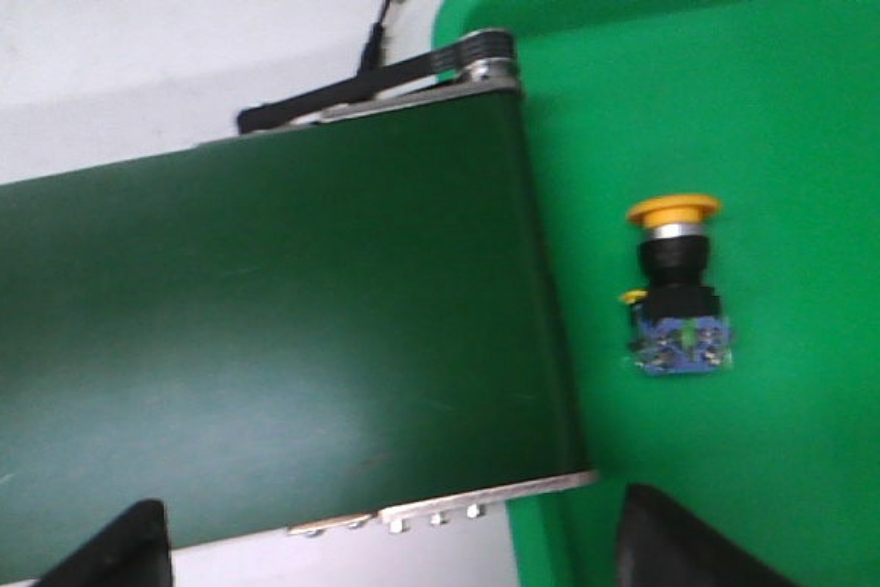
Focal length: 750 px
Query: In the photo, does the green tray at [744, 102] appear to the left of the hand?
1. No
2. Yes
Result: 1
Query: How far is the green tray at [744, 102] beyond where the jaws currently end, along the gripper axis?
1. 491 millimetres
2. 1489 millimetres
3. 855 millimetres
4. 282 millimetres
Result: 4
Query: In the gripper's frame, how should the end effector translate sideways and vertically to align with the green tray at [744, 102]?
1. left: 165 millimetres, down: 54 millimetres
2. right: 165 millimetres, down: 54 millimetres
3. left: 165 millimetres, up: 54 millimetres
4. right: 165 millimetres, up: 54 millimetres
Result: 4
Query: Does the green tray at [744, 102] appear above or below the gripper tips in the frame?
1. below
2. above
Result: 2
